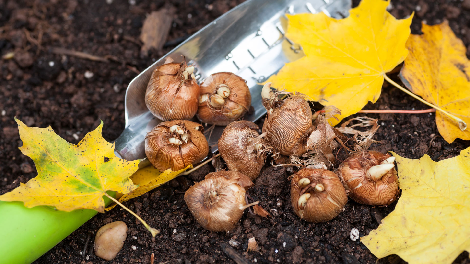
[request] longest dimension the dry plant debris seen at (156,29)
Answer in a sentence.
[reply] In the real world, the longest dimension of the dry plant debris seen at (156,29) is about 3.6 centimeters.
[request] need width of the dry plant debris seen at (156,29)
Answer in a sentence.
[reply] The dry plant debris seen at (156,29) measures 1.7 centimeters across.
[request] Can you tell how far the dry plant debris seen at (156,29) is from the camera? Answer in a sentence.
[reply] Measured from the camera, the dry plant debris seen at (156,29) is 28.5 centimeters away.
